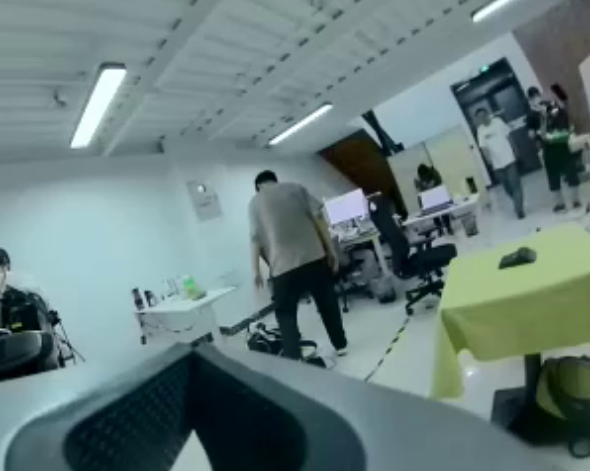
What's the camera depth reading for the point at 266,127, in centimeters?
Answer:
516
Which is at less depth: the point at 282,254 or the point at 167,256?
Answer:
point at 282,254
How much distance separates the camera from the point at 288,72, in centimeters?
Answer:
320
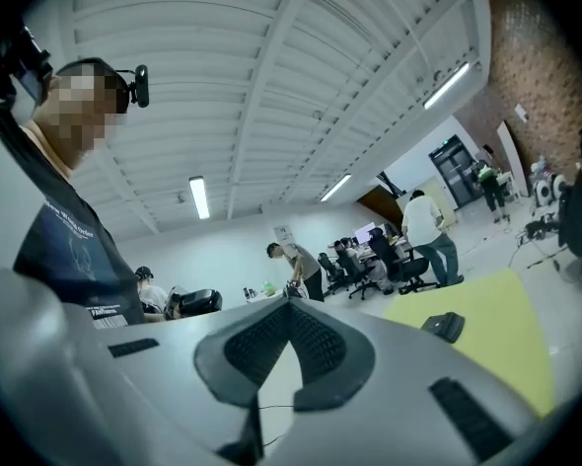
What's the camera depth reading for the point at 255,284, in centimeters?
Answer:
326
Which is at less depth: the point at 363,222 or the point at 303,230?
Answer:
point at 303,230
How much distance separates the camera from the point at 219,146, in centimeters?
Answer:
177
